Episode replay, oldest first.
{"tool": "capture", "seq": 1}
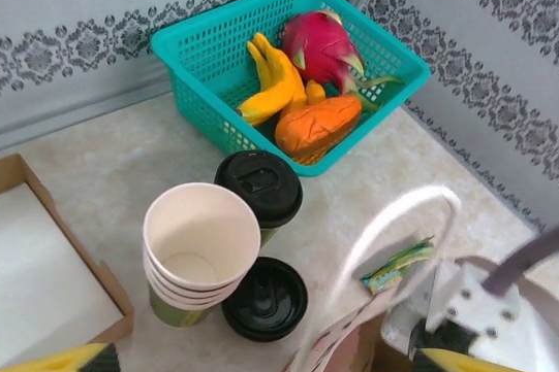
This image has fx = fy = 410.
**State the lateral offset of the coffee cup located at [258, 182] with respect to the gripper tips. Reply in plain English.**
Lining my fingers up with the coffee cup located at [258, 182] takes a sideways move of 6 mm left.

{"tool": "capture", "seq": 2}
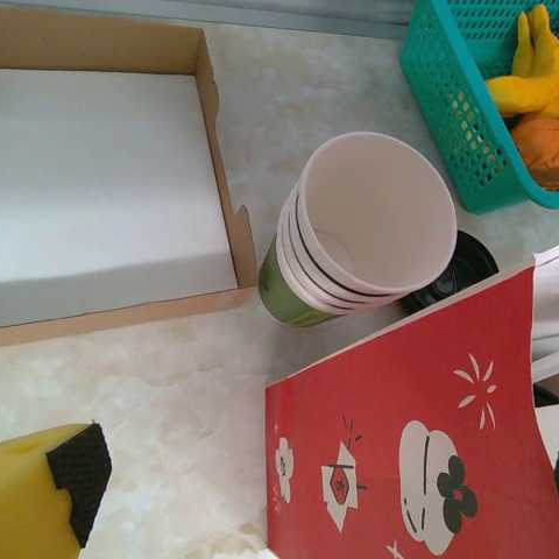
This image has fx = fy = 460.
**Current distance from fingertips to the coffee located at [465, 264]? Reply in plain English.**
The coffee located at [465, 264] lies roughly 342 mm from the fingertips.

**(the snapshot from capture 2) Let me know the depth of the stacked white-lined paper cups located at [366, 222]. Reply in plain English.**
The distance between the camera and the stacked white-lined paper cups located at [366, 222] comes out to 305 mm.

